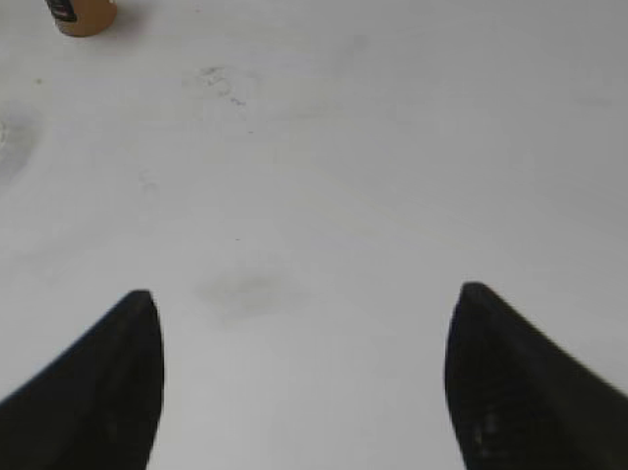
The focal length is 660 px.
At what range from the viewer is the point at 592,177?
418 mm

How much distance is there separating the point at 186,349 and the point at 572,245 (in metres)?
0.231

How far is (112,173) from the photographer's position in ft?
1.441

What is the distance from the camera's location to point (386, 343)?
14.28 inches

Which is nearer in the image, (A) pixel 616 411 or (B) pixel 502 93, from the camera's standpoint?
(A) pixel 616 411

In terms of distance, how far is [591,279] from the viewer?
14.91 inches

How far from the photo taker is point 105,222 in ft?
1.367

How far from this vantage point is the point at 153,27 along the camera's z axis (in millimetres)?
521

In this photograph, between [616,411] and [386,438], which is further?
[386,438]

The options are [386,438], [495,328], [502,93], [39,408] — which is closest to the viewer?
[39,408]

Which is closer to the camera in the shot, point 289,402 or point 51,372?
point 51,372

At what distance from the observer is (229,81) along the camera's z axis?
19.06 inches

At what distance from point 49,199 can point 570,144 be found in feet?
1.125

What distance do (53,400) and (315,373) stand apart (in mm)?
280

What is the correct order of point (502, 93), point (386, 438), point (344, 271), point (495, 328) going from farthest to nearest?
point (502, 93)
point (344, 271)
point (386, 438)
point (495, 328)

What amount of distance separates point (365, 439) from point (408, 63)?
0.277 meters

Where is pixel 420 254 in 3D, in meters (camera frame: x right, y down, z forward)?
(0.063, 0.012, 0.393)

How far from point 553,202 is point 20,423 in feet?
1.252

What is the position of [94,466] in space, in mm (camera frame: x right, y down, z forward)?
(-27, 29, 84)

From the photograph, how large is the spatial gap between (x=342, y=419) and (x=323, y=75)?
0.254 meters

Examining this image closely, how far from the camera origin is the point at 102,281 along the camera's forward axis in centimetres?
39.3

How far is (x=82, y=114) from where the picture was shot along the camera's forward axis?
0.471m

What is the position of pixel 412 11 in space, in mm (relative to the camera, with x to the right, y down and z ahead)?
(78, -178, 518)
